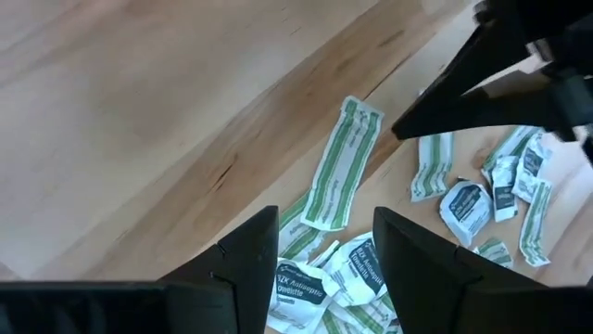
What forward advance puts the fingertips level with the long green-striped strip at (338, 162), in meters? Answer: Approximately 0.085 meters
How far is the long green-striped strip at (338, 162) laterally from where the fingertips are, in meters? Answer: Right 0.015 meters
